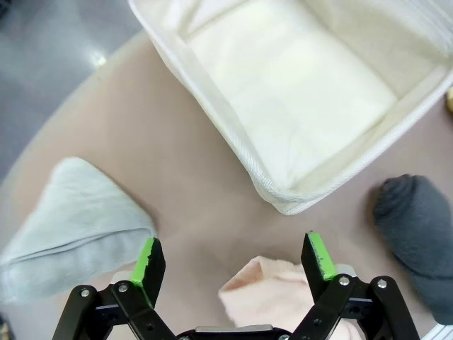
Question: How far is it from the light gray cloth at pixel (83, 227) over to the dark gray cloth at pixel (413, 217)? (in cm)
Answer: 29.7

